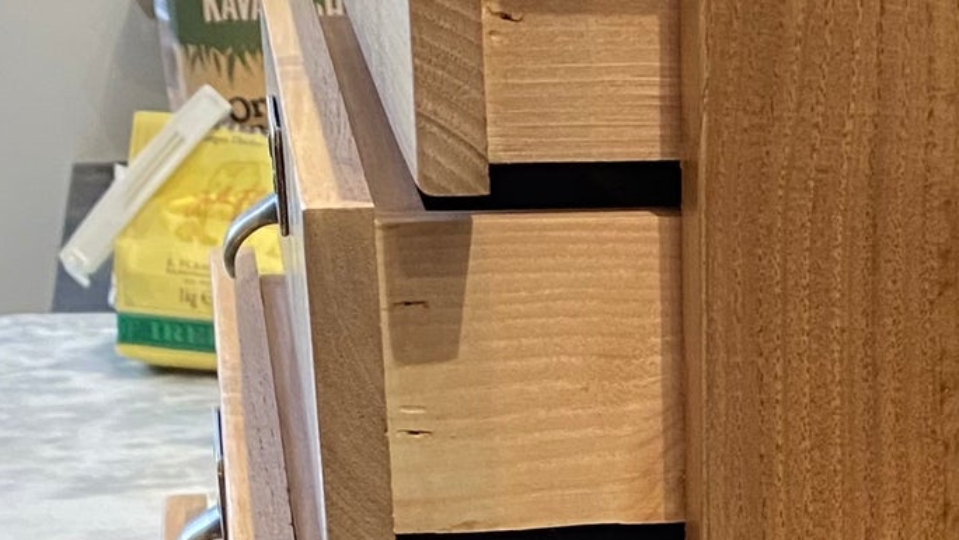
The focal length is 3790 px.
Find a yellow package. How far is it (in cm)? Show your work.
Pixel: (185, 246)
Edges: (150, 361), (227, 125)
Size in pixels = sqrt((227 - 150)^2 + (361 - 125)^2) = 248 px
True size ≈ 12.1 cm
Depth = focal length * true size / size in pixels = 3790 * 12.1 / 248 = 184.9 cm
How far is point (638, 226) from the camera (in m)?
0.90
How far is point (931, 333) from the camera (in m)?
0.91
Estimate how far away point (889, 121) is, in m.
0.89
